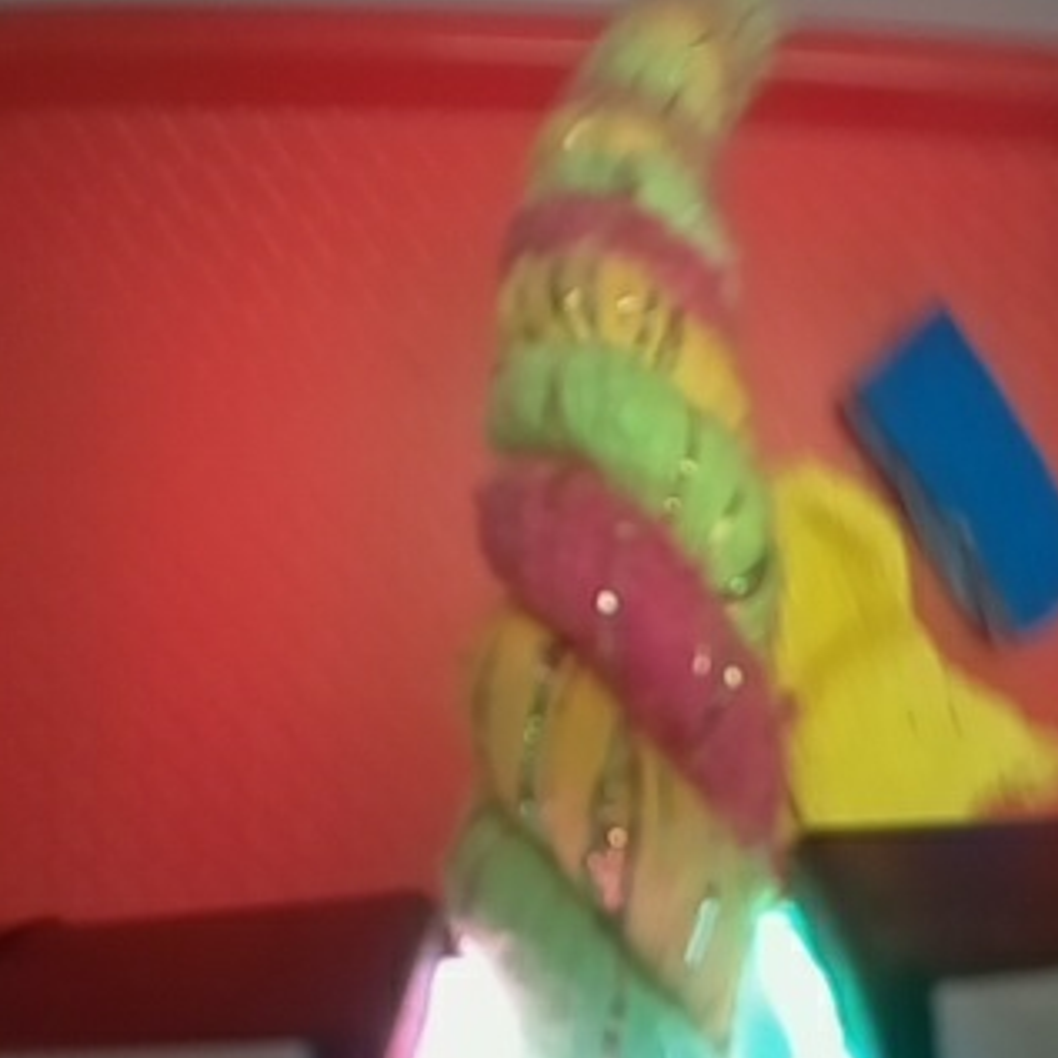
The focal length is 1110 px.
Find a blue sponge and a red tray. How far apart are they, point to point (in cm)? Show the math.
Blue sponge: pixel (932, 418), depth ≈ 22.9 cm
Red tray: pixel (131, 592), depth ≈ 24.5 cm
Gap in the image plane ≈ 17.9 cm
Depth gap = 24.5 − 22.9 = 1.6 cm
Straight-line distance = √(gap in the image plane² + depth gap²) = √(17.9² + 1.6²) = 18.0 cm
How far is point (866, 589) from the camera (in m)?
0.218
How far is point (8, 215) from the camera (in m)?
0.246
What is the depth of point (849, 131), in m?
0.248
